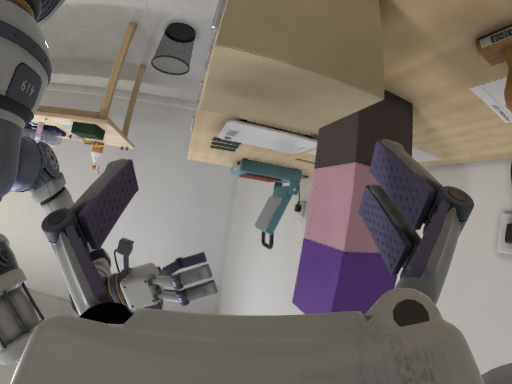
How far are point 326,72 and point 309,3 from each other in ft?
0.153

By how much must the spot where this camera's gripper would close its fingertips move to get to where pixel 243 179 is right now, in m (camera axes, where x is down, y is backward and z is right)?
(-0.122, -2.644, -0.128)

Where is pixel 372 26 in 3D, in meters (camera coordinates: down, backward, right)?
(-0.106, -0.136, 0.074)

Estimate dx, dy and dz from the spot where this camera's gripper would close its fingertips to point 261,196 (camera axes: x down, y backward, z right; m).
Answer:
(0.044, -1.949, 0.045)

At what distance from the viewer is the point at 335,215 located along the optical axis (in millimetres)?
306

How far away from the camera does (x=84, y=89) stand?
2557 mm

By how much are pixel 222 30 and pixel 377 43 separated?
0.316 feet

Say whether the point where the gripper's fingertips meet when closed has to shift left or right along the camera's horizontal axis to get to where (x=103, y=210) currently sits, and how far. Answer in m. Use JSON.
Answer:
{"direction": "left", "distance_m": 0.061}

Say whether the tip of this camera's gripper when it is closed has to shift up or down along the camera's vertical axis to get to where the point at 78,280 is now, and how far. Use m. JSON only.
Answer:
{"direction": "down", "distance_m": 0.033}

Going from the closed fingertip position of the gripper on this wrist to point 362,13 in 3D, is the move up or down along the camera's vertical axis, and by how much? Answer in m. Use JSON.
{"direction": "up", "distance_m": 0.106}

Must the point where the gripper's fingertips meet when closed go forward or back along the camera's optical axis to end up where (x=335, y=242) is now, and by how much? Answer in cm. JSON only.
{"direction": "forward", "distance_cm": 16.6}

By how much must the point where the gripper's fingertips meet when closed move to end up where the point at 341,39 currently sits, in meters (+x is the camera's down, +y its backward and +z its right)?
(-0.078, 0.002, 0.051)

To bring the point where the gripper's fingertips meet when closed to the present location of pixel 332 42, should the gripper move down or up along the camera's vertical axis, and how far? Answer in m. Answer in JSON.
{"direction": "up", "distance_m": 0.074}

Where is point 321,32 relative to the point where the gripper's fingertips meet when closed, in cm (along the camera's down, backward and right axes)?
(-7.9, 0.5, 3.8)

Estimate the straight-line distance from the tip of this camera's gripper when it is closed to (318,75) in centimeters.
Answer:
6.3

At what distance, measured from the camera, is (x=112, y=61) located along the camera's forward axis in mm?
1984

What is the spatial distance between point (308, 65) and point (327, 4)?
50mm

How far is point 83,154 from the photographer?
2592mm

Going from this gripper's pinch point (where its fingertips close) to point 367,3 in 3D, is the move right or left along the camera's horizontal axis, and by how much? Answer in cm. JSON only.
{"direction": "right", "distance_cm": 7.7}

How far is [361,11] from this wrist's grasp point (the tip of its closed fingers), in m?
0.128
